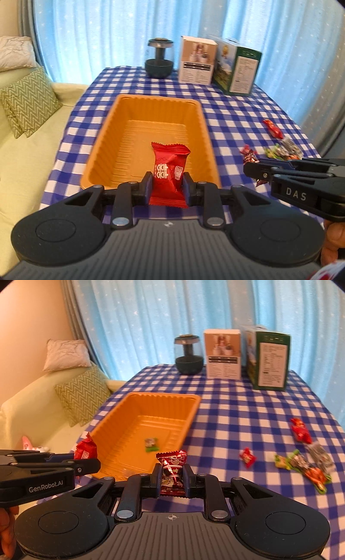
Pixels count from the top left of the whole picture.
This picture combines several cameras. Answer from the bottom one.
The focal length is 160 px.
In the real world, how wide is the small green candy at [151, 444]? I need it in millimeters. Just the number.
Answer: 30
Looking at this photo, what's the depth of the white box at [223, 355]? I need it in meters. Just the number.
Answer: 0.527
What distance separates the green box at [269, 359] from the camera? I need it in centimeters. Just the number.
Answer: 40.8
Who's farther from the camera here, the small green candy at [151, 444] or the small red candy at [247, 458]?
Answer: small green candy
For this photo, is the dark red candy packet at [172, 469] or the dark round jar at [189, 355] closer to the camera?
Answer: dark red candy packet
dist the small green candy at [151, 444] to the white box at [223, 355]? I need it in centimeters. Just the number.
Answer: 42.0
